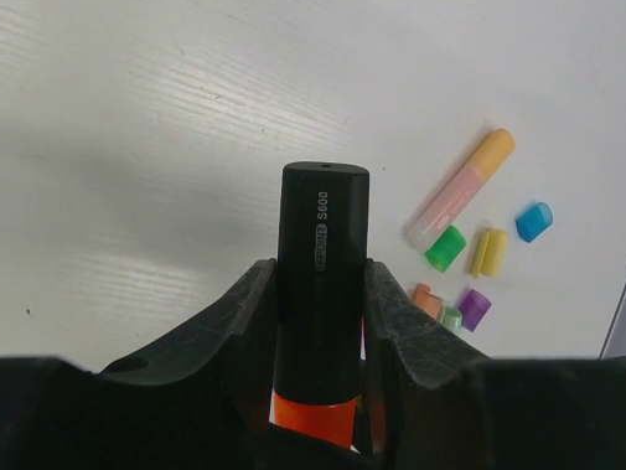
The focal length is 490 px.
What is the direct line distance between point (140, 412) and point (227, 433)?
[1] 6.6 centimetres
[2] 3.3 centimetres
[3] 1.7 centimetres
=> [2]
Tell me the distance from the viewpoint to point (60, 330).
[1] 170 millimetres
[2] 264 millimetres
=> [2]
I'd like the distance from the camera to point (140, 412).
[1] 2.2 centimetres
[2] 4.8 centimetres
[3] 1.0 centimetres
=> [2]
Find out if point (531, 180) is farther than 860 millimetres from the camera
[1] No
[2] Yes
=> [1]
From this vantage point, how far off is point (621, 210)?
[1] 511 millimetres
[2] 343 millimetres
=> [1]
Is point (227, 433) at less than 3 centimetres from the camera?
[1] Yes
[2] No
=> [2]
